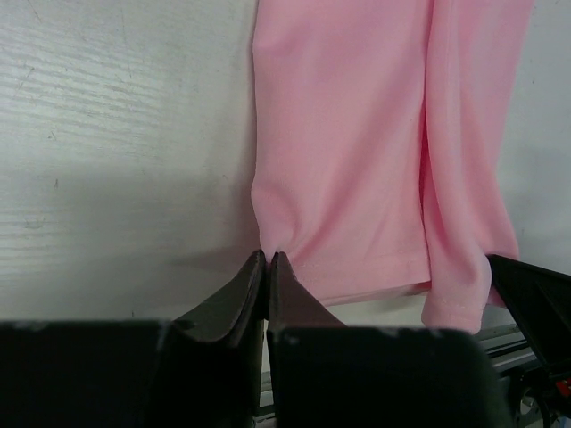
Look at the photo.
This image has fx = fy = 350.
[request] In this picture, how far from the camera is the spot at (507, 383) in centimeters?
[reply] 34.2 cm
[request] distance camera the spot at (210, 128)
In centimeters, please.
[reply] 16.4 cm
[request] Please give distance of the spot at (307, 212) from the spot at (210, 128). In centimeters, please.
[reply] 6.0 cm
